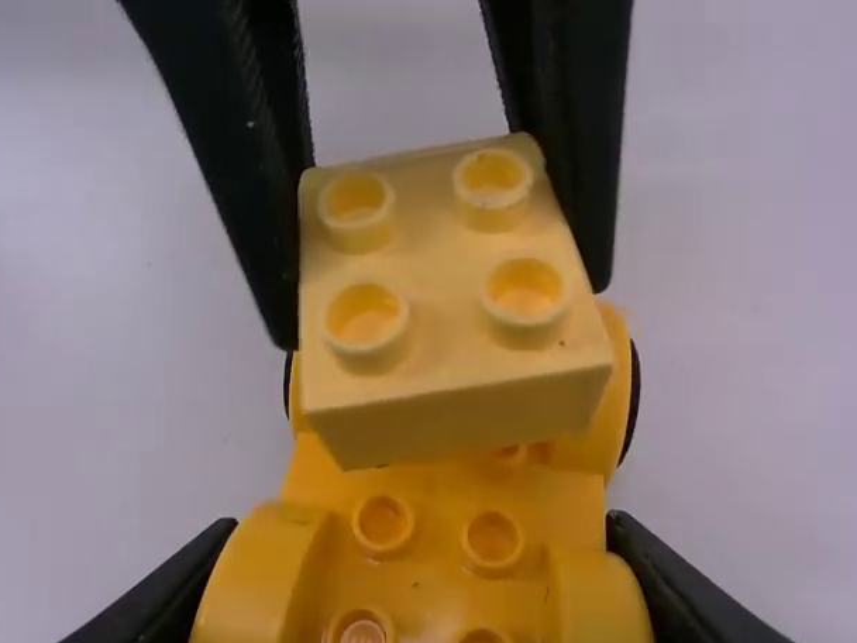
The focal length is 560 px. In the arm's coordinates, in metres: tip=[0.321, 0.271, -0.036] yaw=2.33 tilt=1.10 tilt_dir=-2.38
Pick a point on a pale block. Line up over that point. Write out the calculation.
Pale block: pixel (454, 317)
Where the gripper would land: (417, 547)
Gap right in the image ~ 0.005 m
Gap up in the image ~ 0.009 m
Image right, in the arm's axes = (cos(yaw), sin(yaw)) = (cos(2.33), sin(2.33)) = (-0.688, 0.725)
Image up, in the arm's axes = (-sin(yaw), cos(yaw)) = (-0.725, -0.688)
Move = gap right * image right + gap up * image up = 0.005 * (-0.688, 0.725) + 0.009 * (-0.725, -0.688) = (-0.010, -0.003) m
New position = tip + move = (0.321, 0.271) + (-0.010, -0.003) = (0.311, 0.268) m
Length of the move = sqrt((-0.010)**2 + (-0.003)**2) = 0.010 m
Already lined up (within 0.02 m)? 0.010 < 0.02, so yes
